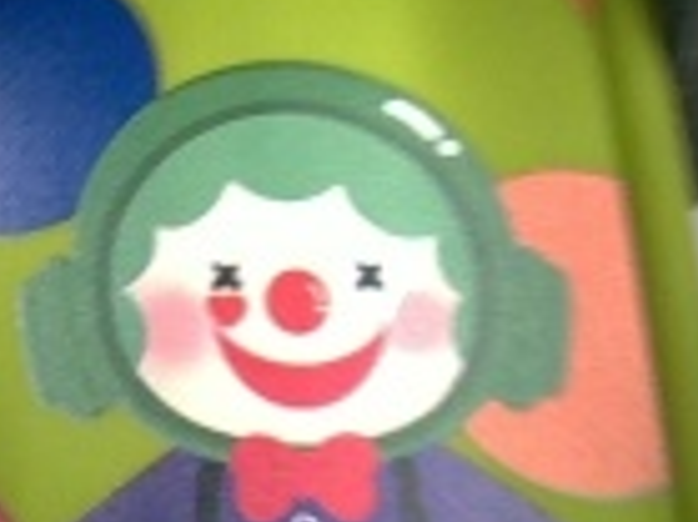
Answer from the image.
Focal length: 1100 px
**Question:** At what distance from the camera does the surface at column 429, row 323 appear?
**Answer:** 10.2 centimeters

**Question:** At what distance from the camera does the surface at column 399, row 102 appear?
**Answer:** 10.9 centimeters

**Question:** At what distance from the camera does the surface at column 374, row 509 appear?
**Answer:** 9.6 centimeters

**Question:** At what distance from the camera does the surface at column 464, row 173 appear?
**Answer:** 10.8 centimeters

**Question:** At what distance from the camera does the surface at column 524, row 203 appear?
**Answer:** 10.8 centimeters

**Question:** At what distance from the camera does the surface at column 605, row 404 appear?
**Answer:** 10.2 centimeters

